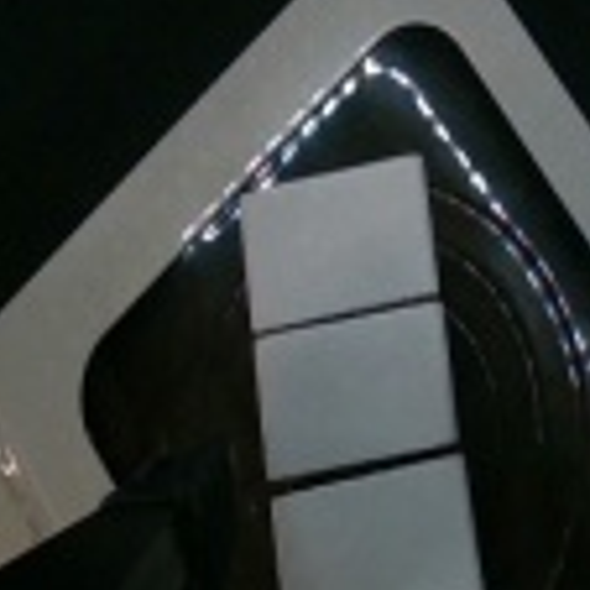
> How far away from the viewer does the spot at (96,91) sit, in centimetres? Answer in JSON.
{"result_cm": 22.6}
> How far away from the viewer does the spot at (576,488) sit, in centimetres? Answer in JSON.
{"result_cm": 18.5}
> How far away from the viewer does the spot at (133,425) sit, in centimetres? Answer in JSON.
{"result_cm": 20.1}
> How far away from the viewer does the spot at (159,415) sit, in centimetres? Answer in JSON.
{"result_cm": 20.0}
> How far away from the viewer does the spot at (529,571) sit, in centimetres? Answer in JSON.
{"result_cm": 18.4}
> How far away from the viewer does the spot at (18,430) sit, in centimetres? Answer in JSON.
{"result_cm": 20.1}
